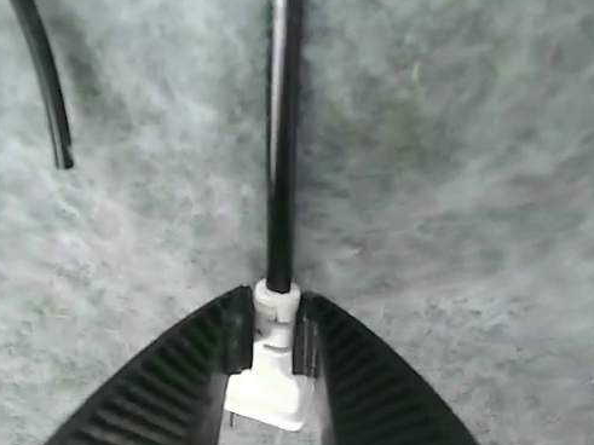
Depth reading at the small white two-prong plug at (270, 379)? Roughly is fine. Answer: 13 cm
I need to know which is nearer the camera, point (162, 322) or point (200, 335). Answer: point (200, 335)
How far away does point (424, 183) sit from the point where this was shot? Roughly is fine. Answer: 11 cm
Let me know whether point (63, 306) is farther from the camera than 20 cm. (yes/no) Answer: no
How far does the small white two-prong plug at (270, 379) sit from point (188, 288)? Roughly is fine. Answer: 3 cm
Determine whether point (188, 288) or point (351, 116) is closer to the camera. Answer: point (351, 116)
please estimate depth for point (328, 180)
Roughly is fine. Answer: 11 cm
